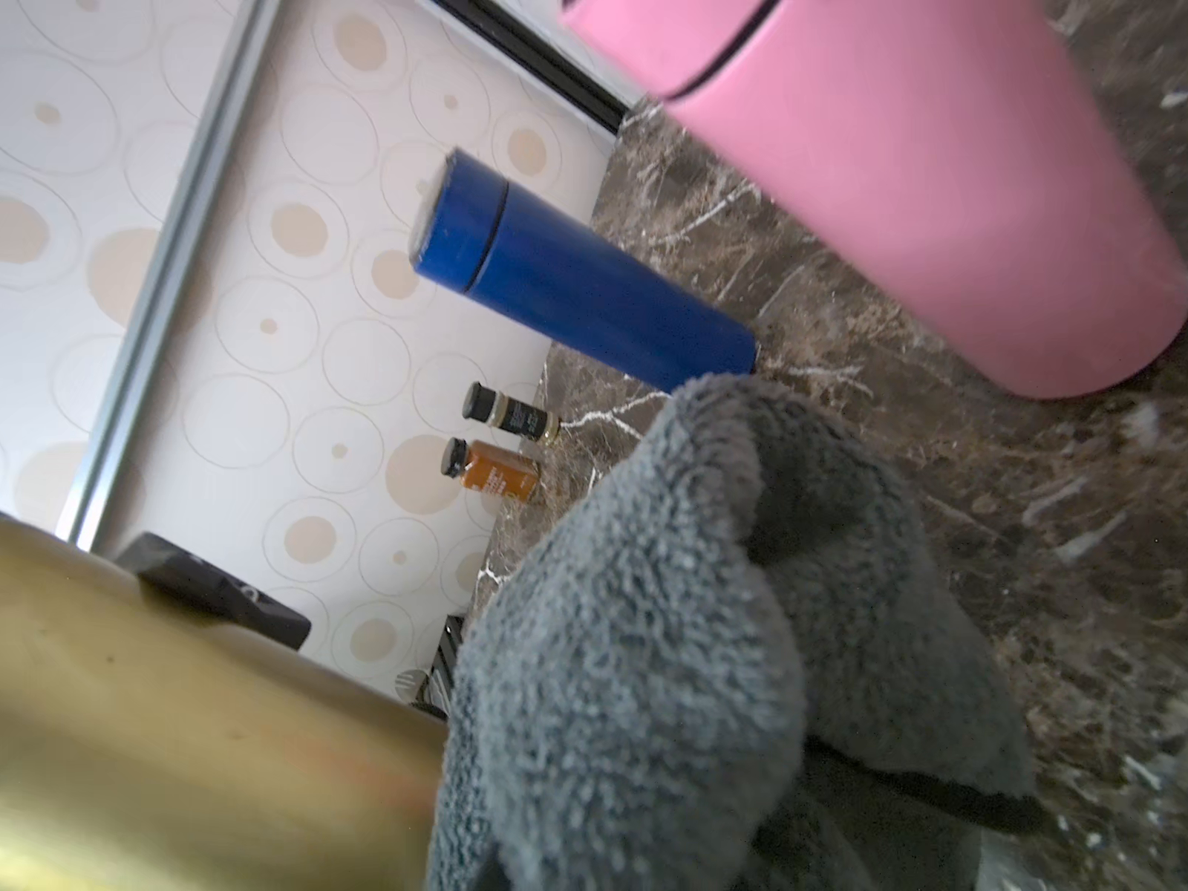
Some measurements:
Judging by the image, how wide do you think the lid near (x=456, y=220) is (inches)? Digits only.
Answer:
1.5
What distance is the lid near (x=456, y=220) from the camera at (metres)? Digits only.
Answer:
0.243
